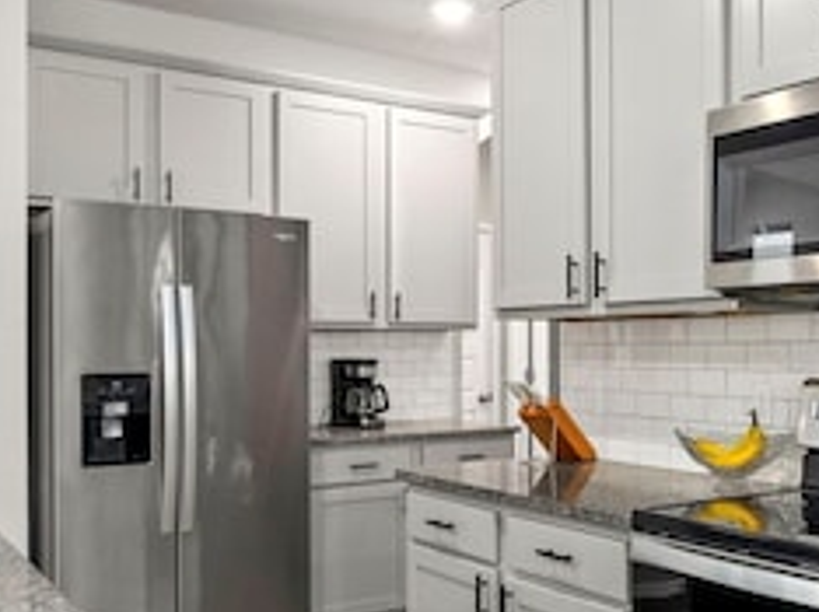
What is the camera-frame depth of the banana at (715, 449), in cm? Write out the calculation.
Edges: (690, 457), (770, 437)
Real size across the line of sight ≈ 20.8 cm
Size in the image = √((770 − 690)² + (457 − 437)²) = 82 px
Focal length ≈ 1050 px
Depth = focal length × real size / size in the image = 1050 × 20.8 / 82 = 266.3 cm
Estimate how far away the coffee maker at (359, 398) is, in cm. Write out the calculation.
Edges: (359, 358), (359, 429)
Real size across the line of sight ≈ 32.3 cm
Size in the image = 429 − 358 = 71 px
Depth = focal length × real size / size in the image = 1050 × 32.3 / 71 = 477.7 cm
